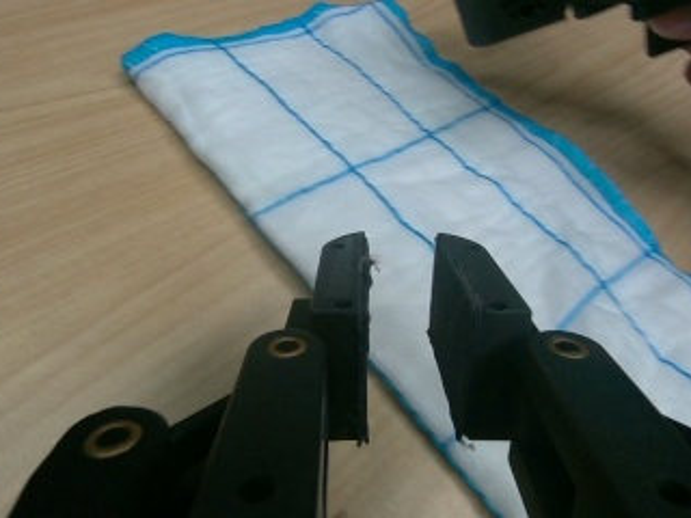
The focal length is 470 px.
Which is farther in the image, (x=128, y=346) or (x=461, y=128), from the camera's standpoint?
(x=461, y=128)

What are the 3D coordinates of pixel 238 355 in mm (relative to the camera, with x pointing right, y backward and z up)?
(-31, -136, -28)

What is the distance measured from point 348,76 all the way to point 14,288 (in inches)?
6.21

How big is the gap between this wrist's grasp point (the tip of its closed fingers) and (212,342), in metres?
0.060

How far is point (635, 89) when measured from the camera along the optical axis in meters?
0.276

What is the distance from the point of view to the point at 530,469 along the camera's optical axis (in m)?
0.067

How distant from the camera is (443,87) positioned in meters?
0.233

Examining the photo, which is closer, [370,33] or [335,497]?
[335,497]

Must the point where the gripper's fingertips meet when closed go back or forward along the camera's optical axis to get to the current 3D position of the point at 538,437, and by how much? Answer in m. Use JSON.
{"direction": "back", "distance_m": 0.047}

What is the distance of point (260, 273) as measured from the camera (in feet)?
0.503

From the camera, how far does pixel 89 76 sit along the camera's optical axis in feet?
0.618

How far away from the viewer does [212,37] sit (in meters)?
0.219

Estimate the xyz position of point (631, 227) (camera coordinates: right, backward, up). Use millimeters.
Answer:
(124, -198, 14)

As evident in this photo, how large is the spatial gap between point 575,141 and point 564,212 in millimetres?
55

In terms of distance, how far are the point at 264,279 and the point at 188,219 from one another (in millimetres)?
34

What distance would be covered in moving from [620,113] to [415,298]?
0.189 meters

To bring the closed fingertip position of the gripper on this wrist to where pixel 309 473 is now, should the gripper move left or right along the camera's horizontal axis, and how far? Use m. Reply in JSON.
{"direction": "left", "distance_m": 0.017}

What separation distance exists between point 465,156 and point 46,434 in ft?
0.586

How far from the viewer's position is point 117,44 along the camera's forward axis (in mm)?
202

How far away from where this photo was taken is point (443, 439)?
132 millimetres

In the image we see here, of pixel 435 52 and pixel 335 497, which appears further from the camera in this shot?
pixel 435 52

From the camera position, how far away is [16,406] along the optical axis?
0.386 ft

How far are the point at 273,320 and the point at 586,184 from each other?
0.508 ft

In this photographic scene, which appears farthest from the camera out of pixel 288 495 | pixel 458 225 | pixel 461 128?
pixel 461 128

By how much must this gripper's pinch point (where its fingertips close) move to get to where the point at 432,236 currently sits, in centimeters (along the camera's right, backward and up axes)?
(2.0, -6.0, 1.5)

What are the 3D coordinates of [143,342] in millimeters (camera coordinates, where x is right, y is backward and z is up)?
(-57, -133, -23)

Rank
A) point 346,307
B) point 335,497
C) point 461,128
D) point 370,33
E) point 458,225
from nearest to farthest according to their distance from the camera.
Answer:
point 346,307 < point 335,497 < point 458,225 < point 461,128 < point 370,33
